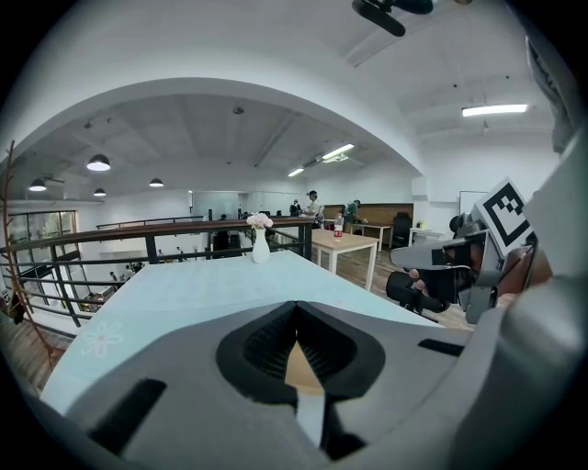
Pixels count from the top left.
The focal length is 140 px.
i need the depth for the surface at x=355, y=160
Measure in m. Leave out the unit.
3.86

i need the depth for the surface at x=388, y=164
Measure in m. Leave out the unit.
3.57

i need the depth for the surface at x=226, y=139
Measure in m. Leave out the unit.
3.74

